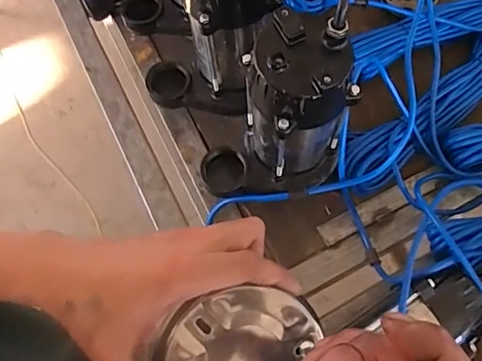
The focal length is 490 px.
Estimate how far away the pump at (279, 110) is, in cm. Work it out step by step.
Endpoints: (344, 0), (263, 194)
Physical span ≈ 21.4 cm
Span in pixels = √((344 - 263)² + (194 - 0)²) = 210 px
Distance = focal length × physical span / span in pixels = 490 × 21.4 / 210 = 49.9 cm
